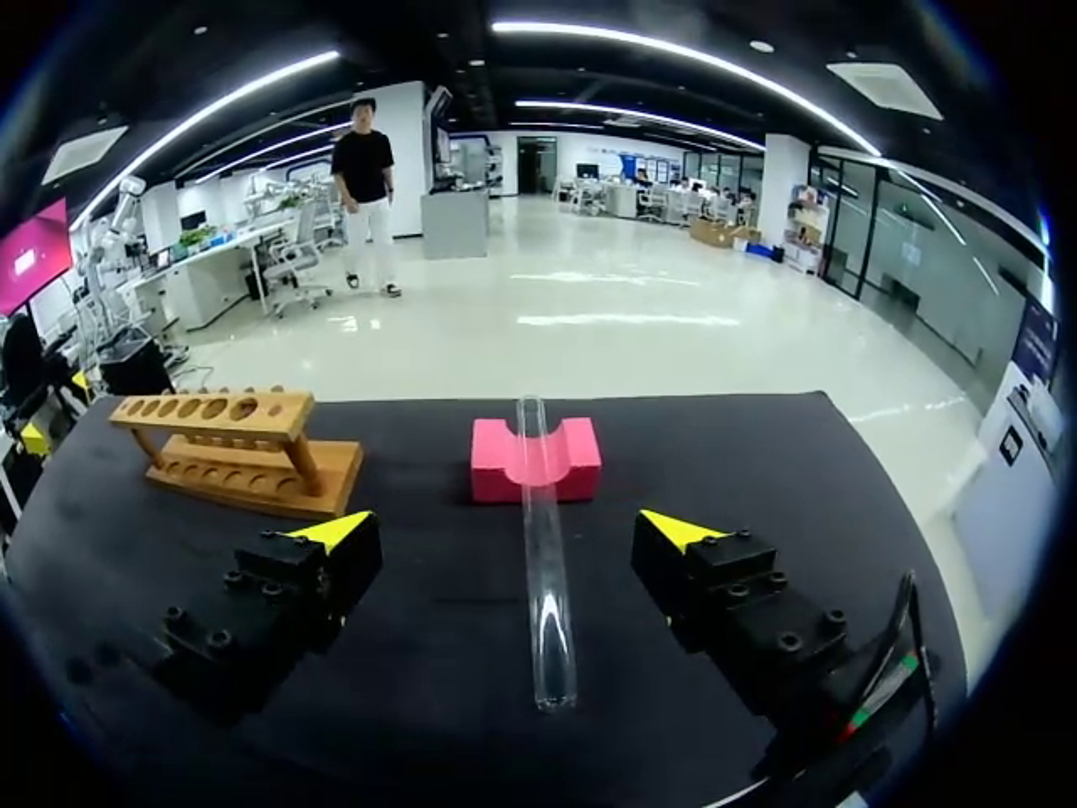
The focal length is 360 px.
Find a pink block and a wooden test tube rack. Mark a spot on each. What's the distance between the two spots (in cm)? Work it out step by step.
Pink block: pixel (498, 470), depth ≈ 20.9 cm
Wooden test tube rack: pixel (238, 450), depth ≈ 22.8 cm
Gap across the image ≈ 22.2 cm
Depth gap = 22.8 − 20.9 = 1.9 cm
Straight-line distance = √(gap across the image² + depth gap²) = √(22.2² + 1.9²) = 22.3 cm
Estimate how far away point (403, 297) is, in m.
2.688
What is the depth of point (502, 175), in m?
5.441
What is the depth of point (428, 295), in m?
2.697
